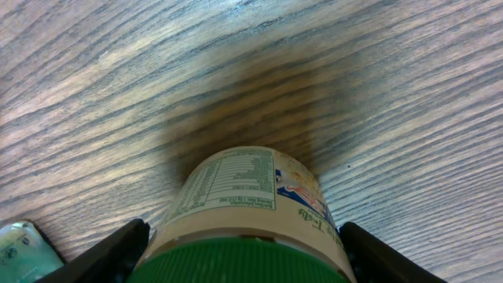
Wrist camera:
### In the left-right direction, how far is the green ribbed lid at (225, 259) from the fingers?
Left 0.5 cm.

